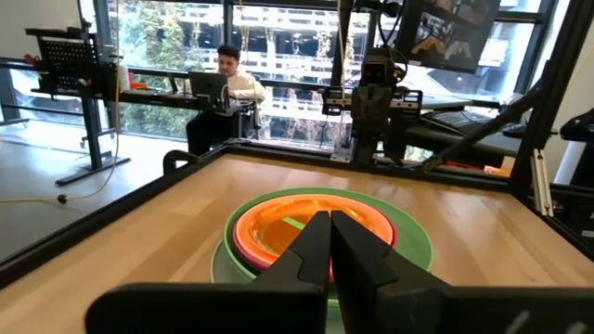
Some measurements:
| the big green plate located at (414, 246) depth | 38.7 cm. |
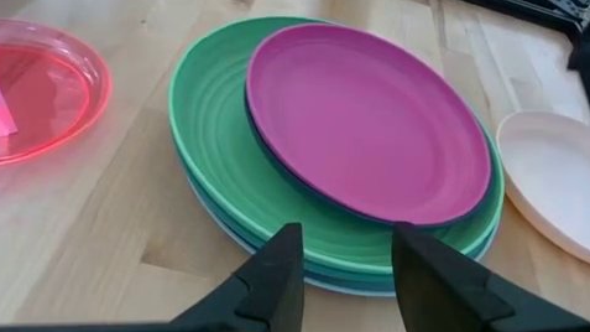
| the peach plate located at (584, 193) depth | 37.7 cm. |
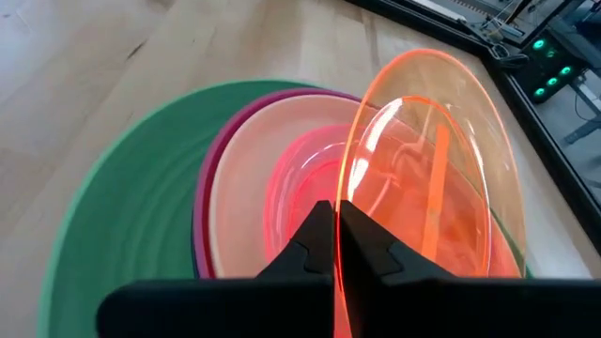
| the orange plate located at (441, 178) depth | 15.5 cm. |
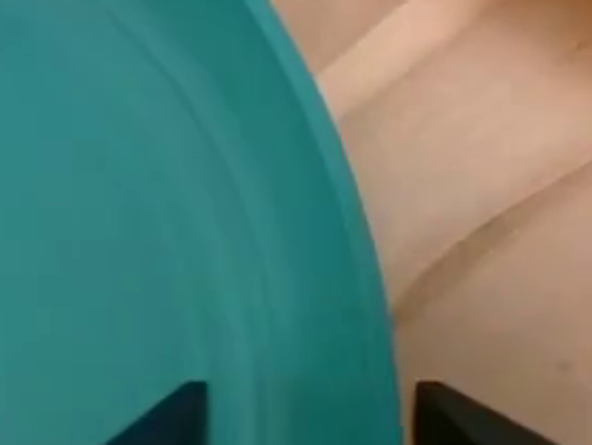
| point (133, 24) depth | 12.9 cm. |
